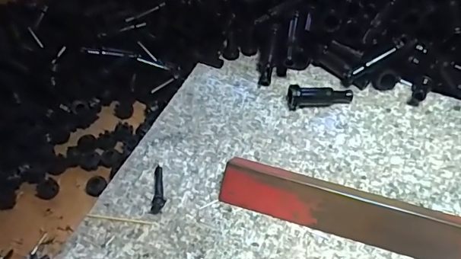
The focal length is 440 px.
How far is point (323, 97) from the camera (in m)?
0.445
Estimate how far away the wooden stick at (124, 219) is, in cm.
37.9
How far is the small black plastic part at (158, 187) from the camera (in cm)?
39.2
